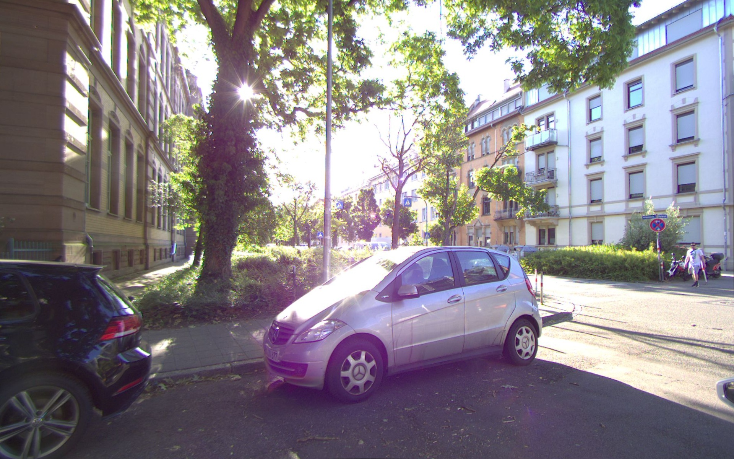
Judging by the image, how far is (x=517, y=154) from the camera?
3879 cm

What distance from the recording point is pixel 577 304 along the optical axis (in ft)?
32.7

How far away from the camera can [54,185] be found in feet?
28.4

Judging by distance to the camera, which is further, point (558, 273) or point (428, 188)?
point (428, 188)

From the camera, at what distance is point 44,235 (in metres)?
8.51

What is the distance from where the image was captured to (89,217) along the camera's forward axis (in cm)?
1108

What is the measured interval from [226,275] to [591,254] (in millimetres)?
18063

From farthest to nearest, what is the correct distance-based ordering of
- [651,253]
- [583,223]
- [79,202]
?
[583,223]
[651,253]
[79,202]

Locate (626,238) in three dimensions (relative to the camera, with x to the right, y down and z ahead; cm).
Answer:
(1420, 32, 2081)

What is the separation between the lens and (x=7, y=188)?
8344 mm

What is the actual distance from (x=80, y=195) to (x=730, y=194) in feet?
105

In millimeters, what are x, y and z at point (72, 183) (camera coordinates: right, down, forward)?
(-7486, -1190, 9488)

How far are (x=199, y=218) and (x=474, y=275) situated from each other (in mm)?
7646

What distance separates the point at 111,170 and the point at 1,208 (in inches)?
229

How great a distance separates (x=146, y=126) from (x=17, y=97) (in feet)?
33.7

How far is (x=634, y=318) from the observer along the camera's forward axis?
7.94 metres

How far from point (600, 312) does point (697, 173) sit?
74.1 ft

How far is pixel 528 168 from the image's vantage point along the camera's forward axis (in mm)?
37449

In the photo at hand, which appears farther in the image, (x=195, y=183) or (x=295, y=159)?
(x=295, y=159)

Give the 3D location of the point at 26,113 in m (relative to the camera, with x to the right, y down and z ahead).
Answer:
(-7.74, -2.57, 8.49)

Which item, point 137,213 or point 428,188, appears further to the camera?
point 428,188

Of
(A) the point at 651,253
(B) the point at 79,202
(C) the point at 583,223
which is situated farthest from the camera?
(C) the point at 583,223

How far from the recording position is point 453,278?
4.74 m
